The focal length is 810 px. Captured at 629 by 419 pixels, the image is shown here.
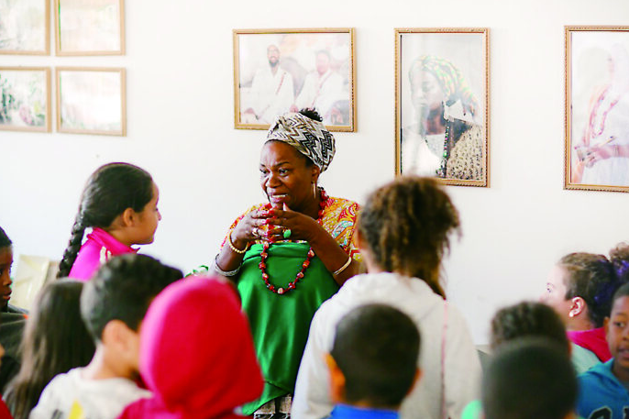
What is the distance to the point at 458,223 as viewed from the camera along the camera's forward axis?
85.3 inches

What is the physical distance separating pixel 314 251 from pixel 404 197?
0.79 m

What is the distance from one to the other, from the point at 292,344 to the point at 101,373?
97cm

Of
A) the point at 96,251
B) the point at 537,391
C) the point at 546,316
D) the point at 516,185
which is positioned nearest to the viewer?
the point at 537,391

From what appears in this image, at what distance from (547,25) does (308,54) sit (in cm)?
123

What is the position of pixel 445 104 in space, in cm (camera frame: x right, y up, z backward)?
(65, 53, -405)

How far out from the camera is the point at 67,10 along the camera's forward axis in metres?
4.84

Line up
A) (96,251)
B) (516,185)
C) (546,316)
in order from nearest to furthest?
(546,316) < (96,251) < (516,185)

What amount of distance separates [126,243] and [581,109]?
2.23 metres

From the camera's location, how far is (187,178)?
184 inches

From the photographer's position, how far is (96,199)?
2.74 meters

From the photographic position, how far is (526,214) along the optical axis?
156 inches

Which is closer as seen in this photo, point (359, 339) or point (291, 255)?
point (359, 339)

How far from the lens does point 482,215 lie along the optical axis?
4055 mm

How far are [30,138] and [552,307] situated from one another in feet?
12.9

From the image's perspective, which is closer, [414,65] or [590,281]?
[590,281]

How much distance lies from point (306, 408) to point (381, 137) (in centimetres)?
225

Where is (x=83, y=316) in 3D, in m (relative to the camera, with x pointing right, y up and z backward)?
(-0.56, -0.26, -1.96)

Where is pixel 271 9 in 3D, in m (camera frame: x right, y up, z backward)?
(-0.23, 1.08, -4.36)

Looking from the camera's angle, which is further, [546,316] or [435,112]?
[435,112]

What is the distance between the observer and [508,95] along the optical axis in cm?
394

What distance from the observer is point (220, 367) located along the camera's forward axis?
1.61m

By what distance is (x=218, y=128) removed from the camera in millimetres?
4569
